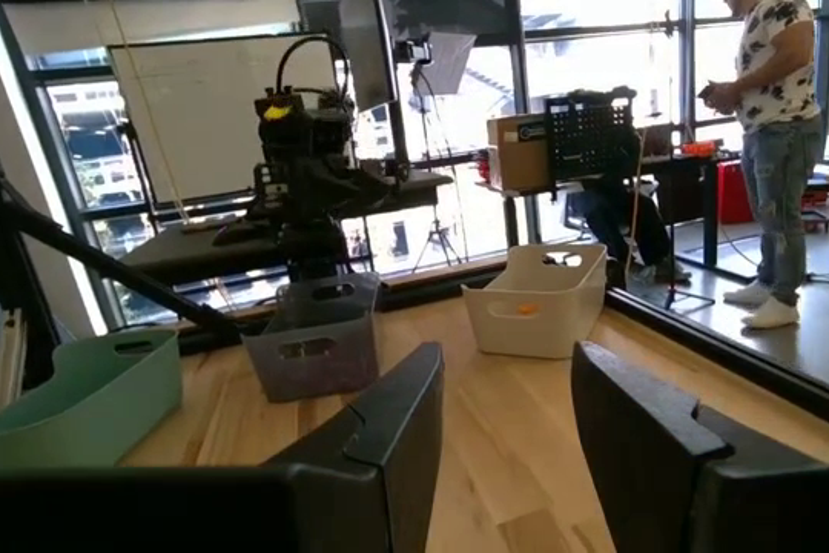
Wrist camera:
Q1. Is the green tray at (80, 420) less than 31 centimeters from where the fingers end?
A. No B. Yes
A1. A. No

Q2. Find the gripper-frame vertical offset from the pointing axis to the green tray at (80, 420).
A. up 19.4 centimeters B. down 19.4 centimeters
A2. B. down 19.4 centimeters

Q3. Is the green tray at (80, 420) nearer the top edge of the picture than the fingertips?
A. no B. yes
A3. A. no

